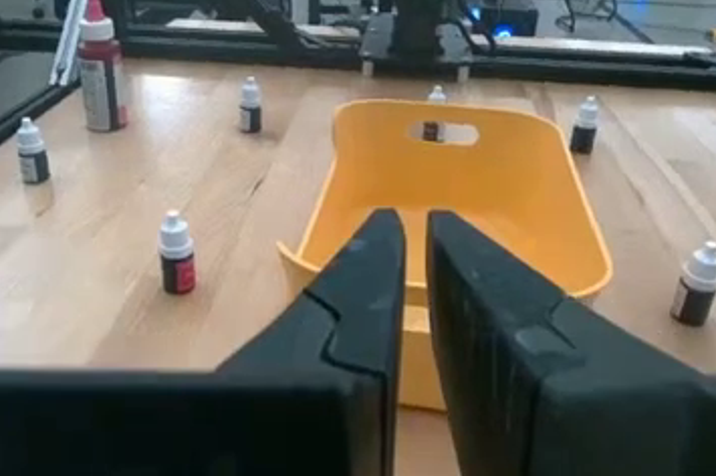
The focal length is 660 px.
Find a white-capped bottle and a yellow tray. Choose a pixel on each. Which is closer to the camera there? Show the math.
White-capped bottle: at (35, 162), depth ≈ 48.5 cm
Yellow tray: at (501, 178), depth ≈ 43.9 cm
Compare the depths: 43.9 < 48.5
Closer: yellow tray
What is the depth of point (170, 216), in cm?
36.3
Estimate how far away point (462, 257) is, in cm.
8.9
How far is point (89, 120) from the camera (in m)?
0.575
